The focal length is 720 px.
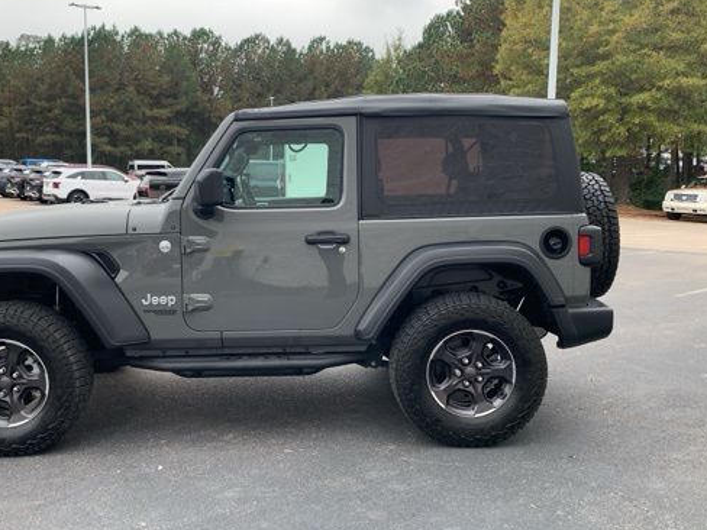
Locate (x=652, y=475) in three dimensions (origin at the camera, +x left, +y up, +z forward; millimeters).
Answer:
(-1607, -1133, 3991)

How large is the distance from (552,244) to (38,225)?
3049 mm

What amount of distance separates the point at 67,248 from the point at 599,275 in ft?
11.0

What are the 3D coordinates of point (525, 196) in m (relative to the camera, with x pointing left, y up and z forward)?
(-1.02, 0.41, 4.33)

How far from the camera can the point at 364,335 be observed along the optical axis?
13.6ft

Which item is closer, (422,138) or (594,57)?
(422,138)

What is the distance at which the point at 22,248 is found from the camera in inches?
160

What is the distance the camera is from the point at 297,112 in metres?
4.21

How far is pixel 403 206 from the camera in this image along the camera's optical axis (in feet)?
13.8

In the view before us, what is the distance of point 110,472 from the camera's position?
3892 mm

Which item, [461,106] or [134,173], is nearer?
[461,106]

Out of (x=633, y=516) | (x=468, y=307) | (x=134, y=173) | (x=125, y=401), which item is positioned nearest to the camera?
(x=633, y=516)

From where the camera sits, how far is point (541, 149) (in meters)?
4.34

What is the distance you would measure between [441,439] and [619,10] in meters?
25.9

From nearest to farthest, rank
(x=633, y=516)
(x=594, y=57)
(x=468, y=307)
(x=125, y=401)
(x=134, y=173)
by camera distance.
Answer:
(x=633, y=516)
(x=468, y=307)
(x=125, y=401)
(x=594, y=57)
(x=134, y=173)

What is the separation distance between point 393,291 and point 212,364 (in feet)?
3.73

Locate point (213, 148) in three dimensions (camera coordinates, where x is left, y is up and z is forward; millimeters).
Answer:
(815, 680, 4152)

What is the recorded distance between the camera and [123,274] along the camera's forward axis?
4.08 metres

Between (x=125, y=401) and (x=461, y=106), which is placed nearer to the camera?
(x=461, y=106)

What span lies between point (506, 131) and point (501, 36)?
29.4 meters

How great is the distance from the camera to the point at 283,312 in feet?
13.7

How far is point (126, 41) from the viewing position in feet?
255

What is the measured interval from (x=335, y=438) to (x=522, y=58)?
90.8ft
